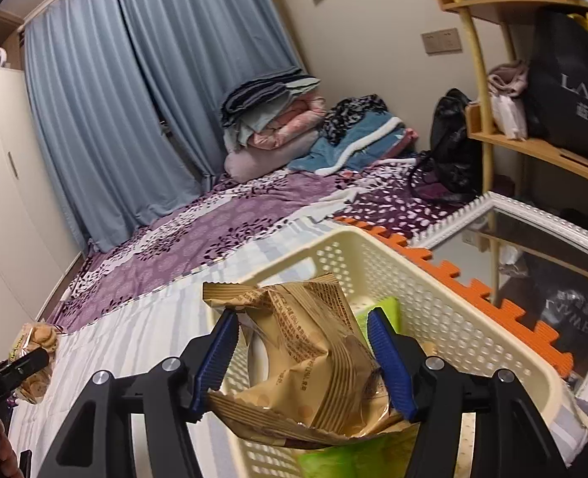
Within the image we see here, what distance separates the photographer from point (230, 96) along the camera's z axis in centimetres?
113.6

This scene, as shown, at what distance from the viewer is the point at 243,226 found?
37.07 inches

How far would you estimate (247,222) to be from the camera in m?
0.961

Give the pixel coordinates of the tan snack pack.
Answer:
(304, 372)

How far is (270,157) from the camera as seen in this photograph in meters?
1.334

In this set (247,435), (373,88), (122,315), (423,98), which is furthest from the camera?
(373,88)

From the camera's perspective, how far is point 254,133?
1241mm

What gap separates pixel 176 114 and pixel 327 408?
1623mm

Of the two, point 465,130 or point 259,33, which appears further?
point 259,33

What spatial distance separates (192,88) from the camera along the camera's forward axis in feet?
4.323

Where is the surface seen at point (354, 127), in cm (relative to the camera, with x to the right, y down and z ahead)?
(27.9, -51.9, 110.2)

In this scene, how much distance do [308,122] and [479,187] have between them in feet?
3.063

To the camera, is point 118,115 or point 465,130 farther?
point 118,115

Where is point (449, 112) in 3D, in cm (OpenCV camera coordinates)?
(45.8, -38.5, 60.4)

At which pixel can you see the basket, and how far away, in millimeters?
(462, 305), 154 millimeters

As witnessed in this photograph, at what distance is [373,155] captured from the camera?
40.96 inches

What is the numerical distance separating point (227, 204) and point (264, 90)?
605 millimetres

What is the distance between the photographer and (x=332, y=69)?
1.299 metres

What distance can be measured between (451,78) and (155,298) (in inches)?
49.04
